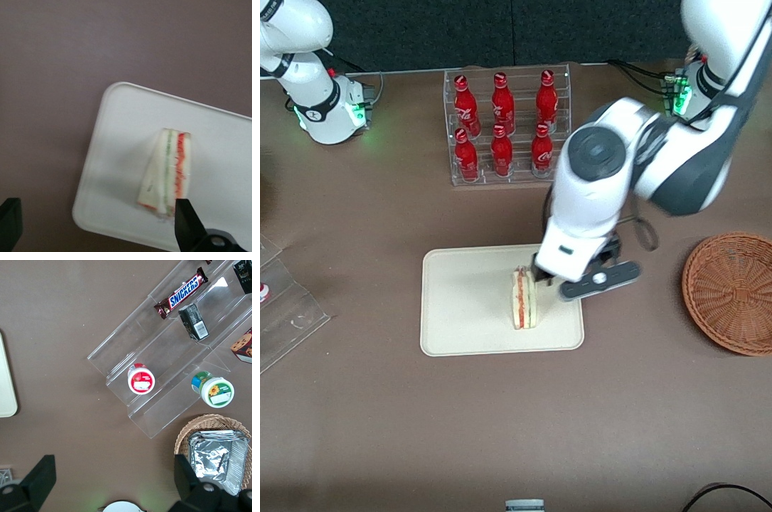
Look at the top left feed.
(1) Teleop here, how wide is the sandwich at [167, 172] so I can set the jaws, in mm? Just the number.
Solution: 72
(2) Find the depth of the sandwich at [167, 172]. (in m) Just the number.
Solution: 0.428
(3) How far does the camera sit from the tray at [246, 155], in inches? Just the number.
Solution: 17.7
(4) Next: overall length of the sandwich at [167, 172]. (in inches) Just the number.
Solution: 5.9
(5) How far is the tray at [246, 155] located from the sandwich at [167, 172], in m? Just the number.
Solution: 0.145
